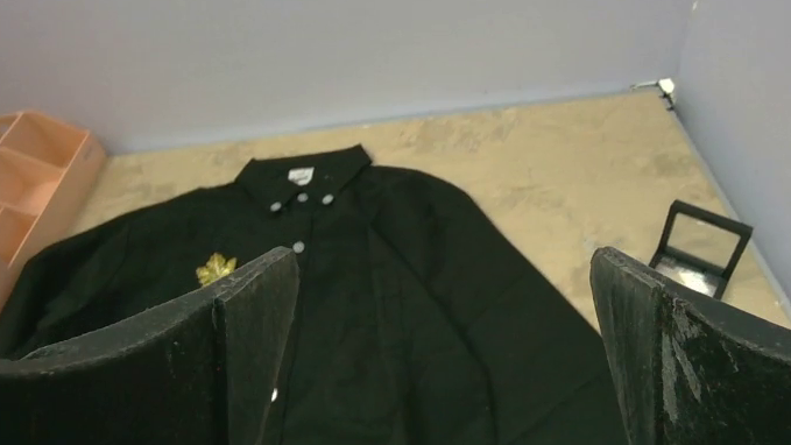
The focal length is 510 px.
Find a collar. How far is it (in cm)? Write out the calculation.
Location: (266, 182)
Opposite edges: (239, 186), (361, 169)
Apparent size = sqrt((361 - 239)^2 + (186 - 169)^2) = 123 px
Actual size ≈ 15.5 cm
Depth = focal length * actual size / apparent size = 510 * 15.5 / 123 = 64.3 cm
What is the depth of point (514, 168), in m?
0.619
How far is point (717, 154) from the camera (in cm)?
60.5
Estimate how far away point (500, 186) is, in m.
0.600
